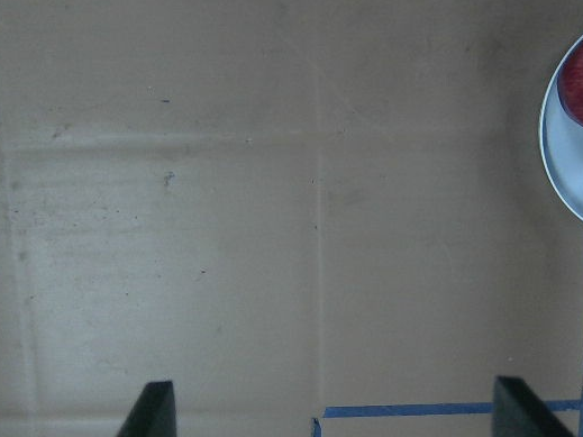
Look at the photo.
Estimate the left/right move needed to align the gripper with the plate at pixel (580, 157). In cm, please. Right by 21.3 cm.
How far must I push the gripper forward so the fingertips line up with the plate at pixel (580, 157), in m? 0.261 m.
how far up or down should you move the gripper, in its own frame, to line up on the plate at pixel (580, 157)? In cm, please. Up by 6.9 cm.
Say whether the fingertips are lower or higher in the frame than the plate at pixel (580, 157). Lower.
